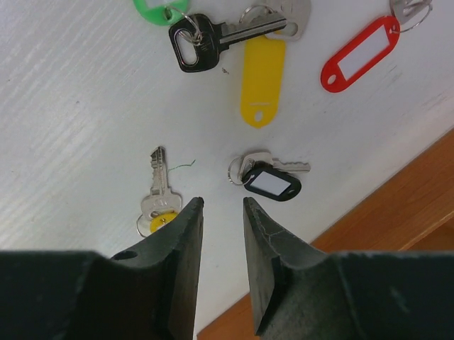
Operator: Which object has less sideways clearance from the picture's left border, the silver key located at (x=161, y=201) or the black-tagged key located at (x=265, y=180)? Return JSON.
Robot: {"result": "the silver key"}
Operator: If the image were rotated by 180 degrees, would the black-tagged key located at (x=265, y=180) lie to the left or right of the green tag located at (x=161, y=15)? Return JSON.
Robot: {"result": "left"}
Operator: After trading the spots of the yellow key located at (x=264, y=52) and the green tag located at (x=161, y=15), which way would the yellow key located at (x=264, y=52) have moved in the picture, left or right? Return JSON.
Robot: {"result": "left"}
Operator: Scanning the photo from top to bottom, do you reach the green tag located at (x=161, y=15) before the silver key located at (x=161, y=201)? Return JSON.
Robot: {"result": "yes"}
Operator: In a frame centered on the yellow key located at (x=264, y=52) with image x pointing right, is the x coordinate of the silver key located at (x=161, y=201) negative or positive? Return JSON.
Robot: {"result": "negative"}
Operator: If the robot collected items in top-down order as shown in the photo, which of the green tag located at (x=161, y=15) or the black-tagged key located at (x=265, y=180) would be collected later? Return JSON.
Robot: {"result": "the black-tagged key"}
